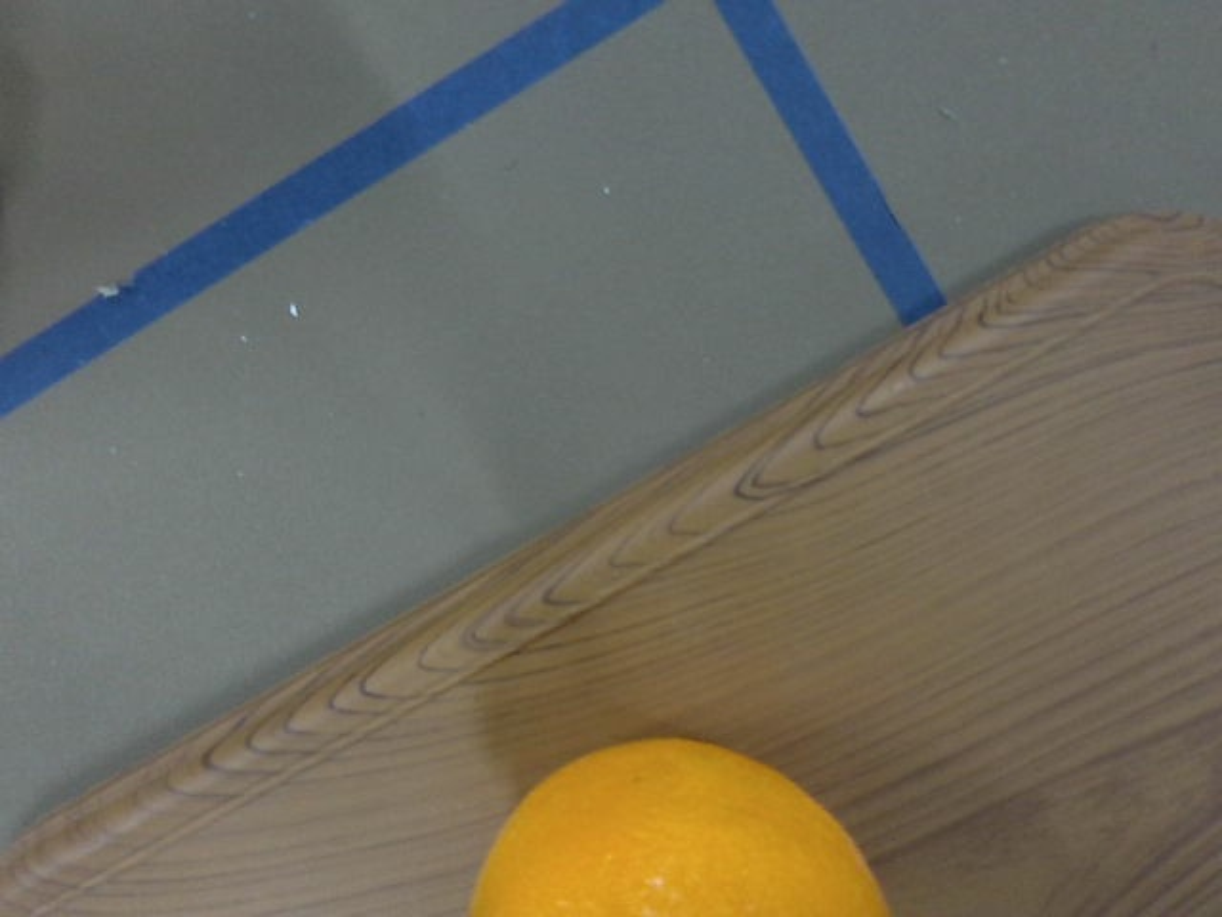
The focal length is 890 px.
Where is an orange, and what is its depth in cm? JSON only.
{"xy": [655, 826], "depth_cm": 12.6}
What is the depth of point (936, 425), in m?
0.168
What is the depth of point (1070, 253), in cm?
17.2
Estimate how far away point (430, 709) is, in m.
0.169
